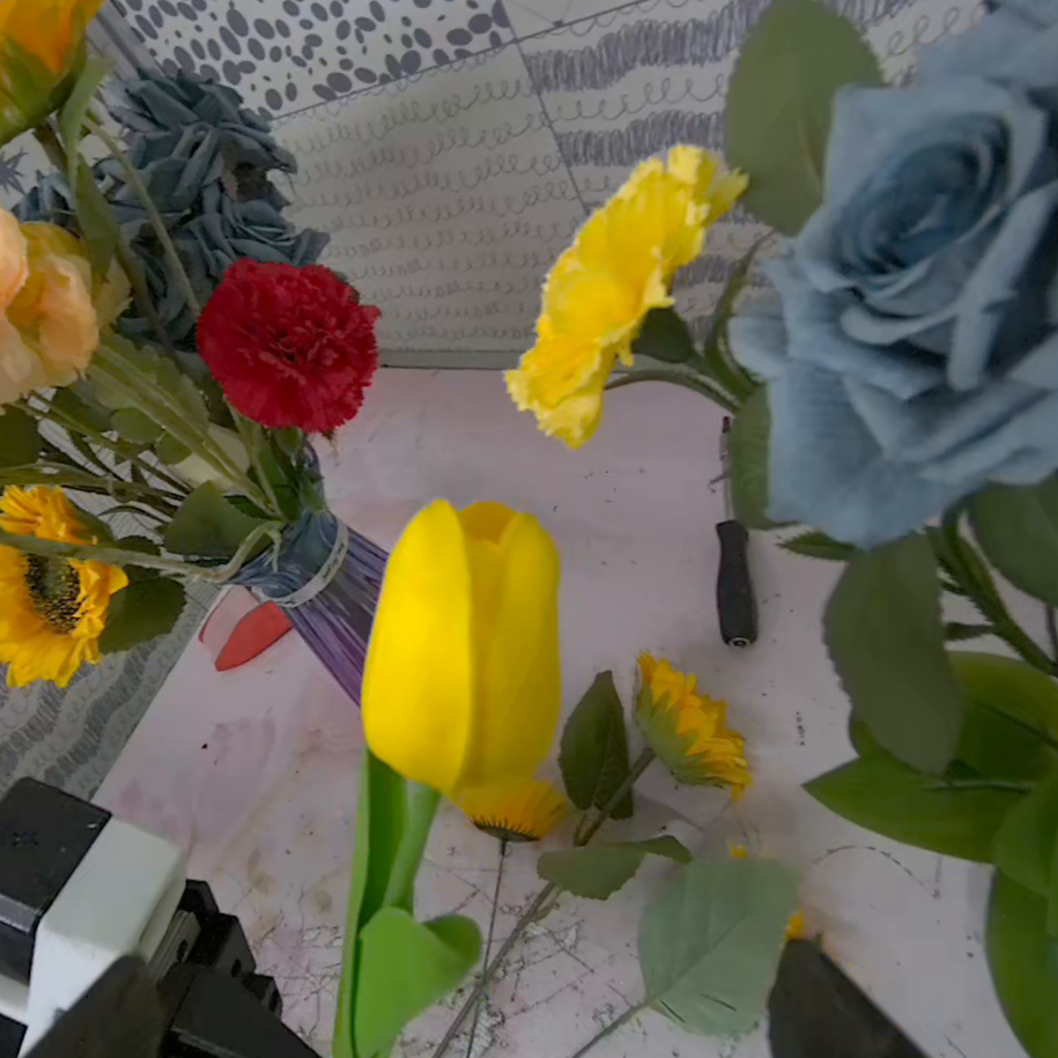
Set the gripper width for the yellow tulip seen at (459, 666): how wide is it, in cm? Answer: 3.1 centimeters.
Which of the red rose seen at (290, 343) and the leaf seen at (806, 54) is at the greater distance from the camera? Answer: The red rose.
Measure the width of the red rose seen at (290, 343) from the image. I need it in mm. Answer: 73 millimeters.
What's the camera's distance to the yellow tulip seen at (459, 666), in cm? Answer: 12.0 centimeters.
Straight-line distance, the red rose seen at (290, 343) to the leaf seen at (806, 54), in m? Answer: 0.197 meters.
